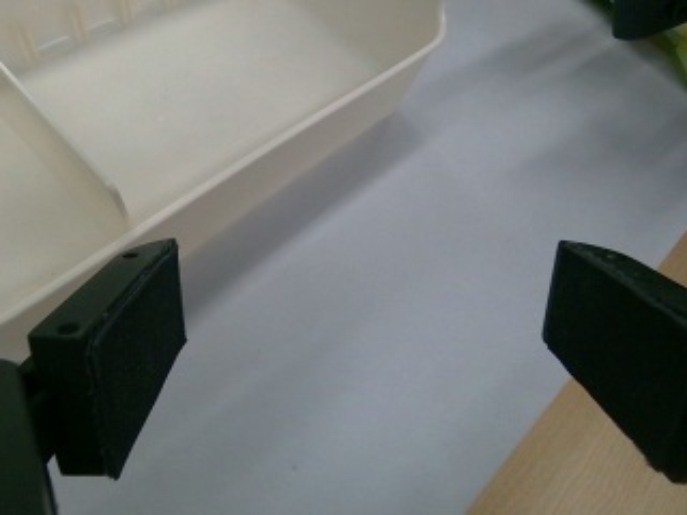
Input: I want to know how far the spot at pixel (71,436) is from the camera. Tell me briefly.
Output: The spot at pixel (71,436) appears at a camera distance of 6.6 cm.
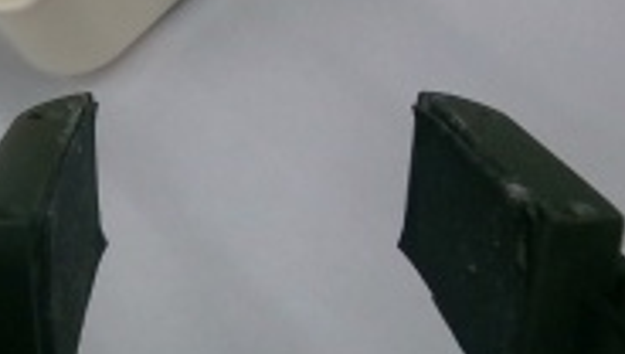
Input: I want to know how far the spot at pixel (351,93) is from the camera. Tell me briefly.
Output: The spot at pixel (351,93) appears at a camera distance of 22.5 cm.
